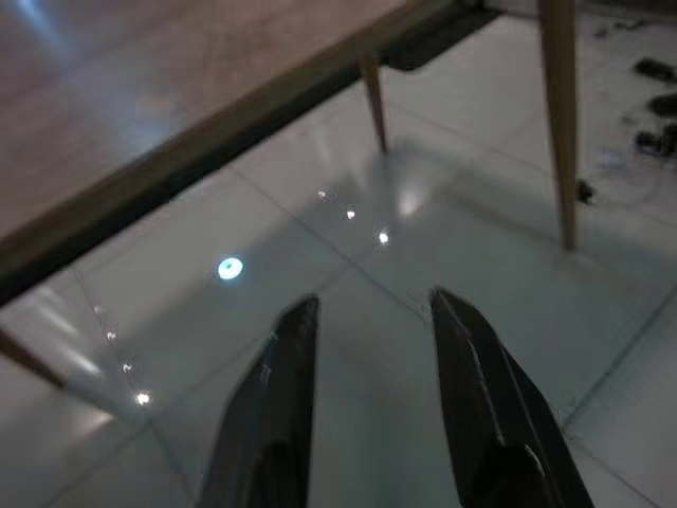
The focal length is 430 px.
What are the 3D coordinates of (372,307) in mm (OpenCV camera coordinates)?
(64, 116, 935)

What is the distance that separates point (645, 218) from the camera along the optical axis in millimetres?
958

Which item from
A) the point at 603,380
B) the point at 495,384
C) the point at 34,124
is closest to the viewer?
the point at 495,384

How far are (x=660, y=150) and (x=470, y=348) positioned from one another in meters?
1.287

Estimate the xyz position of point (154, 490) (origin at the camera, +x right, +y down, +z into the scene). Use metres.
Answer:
(-0.342, 0.431, 0.783)

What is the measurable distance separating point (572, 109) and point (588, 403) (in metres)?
0.493

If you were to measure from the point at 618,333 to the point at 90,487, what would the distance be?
102.7 cm

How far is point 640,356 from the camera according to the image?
2.538 feet

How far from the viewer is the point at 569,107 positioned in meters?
0.693

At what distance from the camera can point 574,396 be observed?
29.37 inches

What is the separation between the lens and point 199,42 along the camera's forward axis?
0.900ft

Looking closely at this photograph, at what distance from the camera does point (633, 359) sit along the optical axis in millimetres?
772

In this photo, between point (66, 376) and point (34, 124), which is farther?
point (66, 376)

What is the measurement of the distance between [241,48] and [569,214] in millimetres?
792

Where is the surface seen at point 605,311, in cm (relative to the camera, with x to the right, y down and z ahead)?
(50.7, 11.3, 83.5)

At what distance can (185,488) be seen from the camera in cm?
77.4

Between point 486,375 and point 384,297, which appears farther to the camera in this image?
point 384,297

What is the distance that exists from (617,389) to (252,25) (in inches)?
31.57

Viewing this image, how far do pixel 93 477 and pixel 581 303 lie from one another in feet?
3.281

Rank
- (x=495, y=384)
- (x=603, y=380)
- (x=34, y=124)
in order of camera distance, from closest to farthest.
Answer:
(x=495, y=384), (x=34, y=124), (x=603, y=380)

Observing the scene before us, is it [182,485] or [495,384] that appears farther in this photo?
[182,485]

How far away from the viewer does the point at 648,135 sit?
1106 millimetres

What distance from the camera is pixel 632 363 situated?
76.8cm
